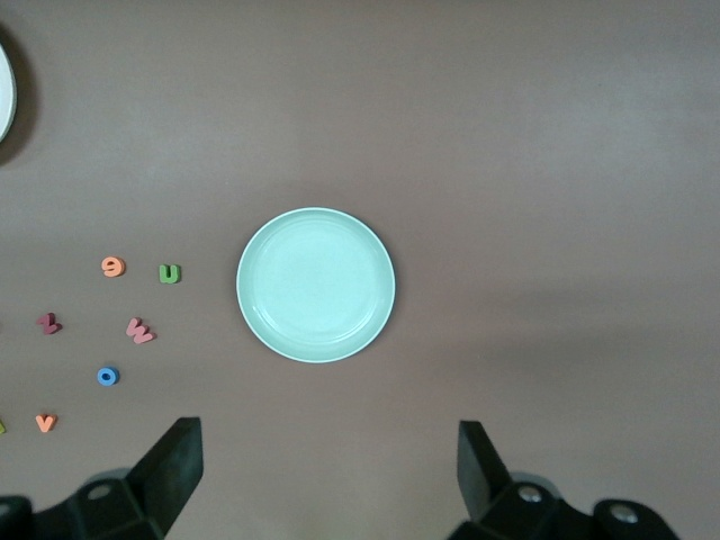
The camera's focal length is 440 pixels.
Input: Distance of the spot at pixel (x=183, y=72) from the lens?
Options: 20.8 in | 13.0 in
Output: 20.8 in
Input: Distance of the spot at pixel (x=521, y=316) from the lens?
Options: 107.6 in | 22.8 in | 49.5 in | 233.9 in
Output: 22.8 in
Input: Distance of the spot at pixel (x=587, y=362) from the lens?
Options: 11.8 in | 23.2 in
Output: 23.2 in
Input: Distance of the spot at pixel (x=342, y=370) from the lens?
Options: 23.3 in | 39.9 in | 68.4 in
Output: 23.3 in
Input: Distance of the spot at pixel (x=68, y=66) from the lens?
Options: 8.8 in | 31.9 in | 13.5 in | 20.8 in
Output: 20.8 in
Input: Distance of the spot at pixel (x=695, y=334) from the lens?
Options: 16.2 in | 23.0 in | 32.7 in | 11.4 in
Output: 23.0 in
